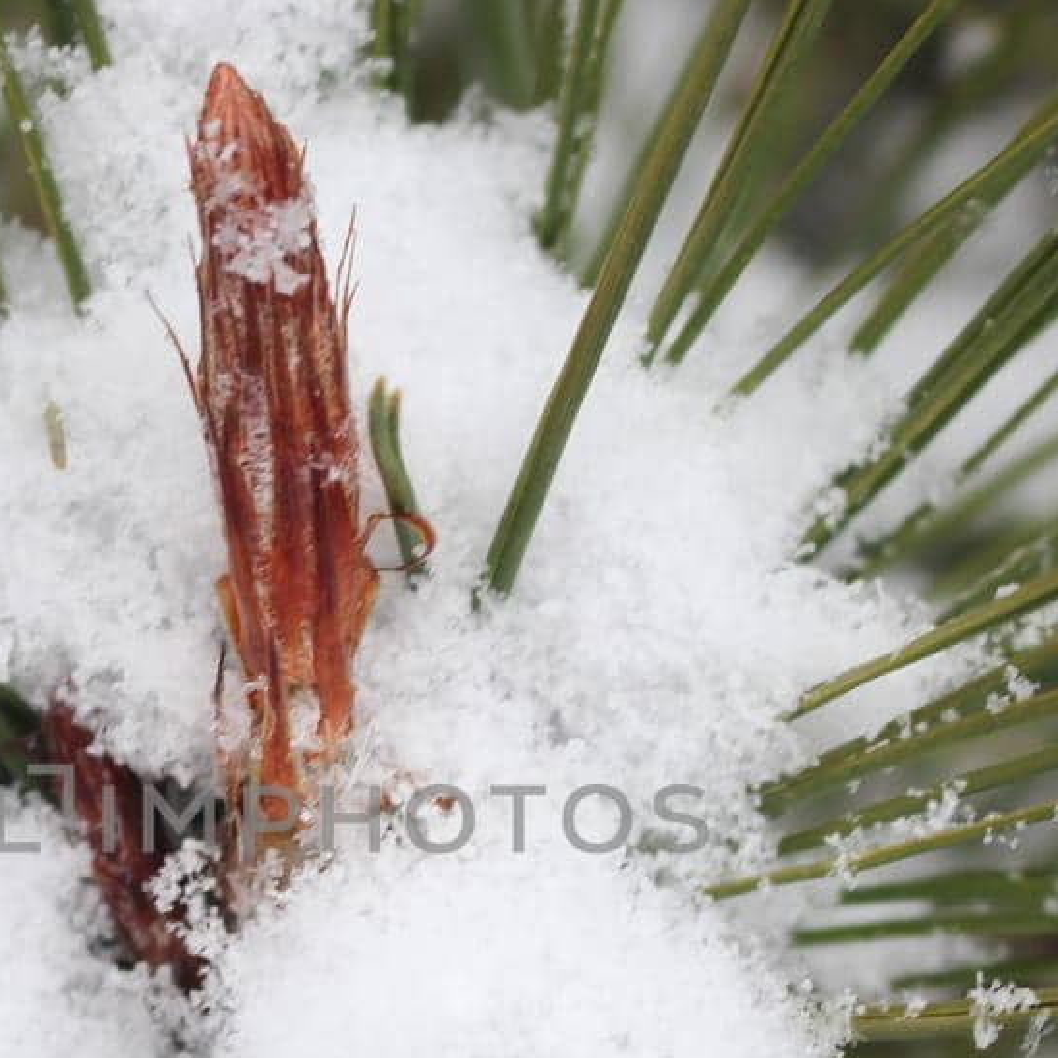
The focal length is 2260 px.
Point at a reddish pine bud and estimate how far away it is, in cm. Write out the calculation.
Pixel: (273, 458)
Edges: (230, 68), (286, 835)
Apparent size = sqrt((286 - 230)^2 + (835 - 68)^2) = 769 px
True size ≈ 2.3 cm
Distance from the camera = focal length * true size / apparent size = 2260 * 2.3 / 769 = 6.8 cm
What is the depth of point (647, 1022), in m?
0.07
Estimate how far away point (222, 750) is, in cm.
7.6
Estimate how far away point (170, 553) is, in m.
0.08
